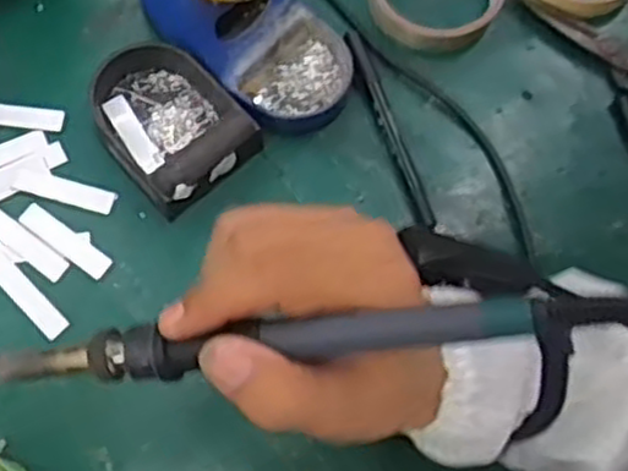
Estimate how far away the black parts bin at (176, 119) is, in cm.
54.8
